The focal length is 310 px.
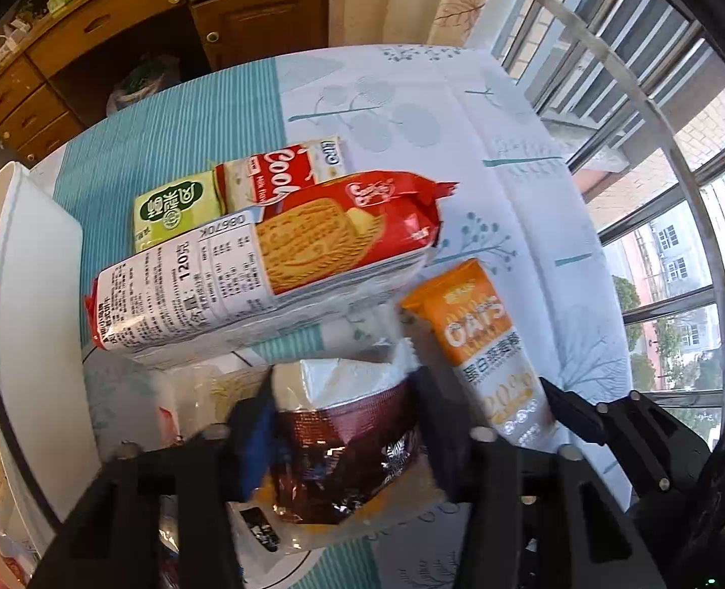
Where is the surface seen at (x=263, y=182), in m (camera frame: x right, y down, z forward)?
(-0.056, -0.064, 0.162)

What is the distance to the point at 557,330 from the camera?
0.172 metres

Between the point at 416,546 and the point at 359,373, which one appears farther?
the point at 416,546

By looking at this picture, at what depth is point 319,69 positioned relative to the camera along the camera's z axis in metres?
0.201

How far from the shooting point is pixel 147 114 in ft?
0.602

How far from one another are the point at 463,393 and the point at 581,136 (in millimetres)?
1428

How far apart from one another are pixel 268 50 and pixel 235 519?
93.4cm

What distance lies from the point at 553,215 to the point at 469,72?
15.1 centimetres

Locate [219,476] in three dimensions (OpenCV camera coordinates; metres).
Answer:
(-0.035, 0.045, 0.061)

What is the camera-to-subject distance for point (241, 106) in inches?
7.42

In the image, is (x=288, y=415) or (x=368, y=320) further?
(x=368, y=320)

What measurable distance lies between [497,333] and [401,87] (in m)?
0.192

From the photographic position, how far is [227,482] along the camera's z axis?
6.4cm

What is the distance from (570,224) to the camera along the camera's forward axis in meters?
0.190

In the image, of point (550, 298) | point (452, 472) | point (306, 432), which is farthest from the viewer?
point (550, 298)

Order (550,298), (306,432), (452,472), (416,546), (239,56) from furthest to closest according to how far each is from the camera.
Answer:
1. (239,56)
2. (550,298)
3. (416,546)
4. (306,432)
5. (452,472)

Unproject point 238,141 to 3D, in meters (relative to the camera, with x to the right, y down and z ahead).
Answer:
(-0.084, -0.105, 0.181)

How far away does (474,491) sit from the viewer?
0.210 feet

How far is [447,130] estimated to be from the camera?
196 mm

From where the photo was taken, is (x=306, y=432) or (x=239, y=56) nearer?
(x=306, y=432)

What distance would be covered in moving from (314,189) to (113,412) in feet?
0.593

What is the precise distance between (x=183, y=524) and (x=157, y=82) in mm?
1181

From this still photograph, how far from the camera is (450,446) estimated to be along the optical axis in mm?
75
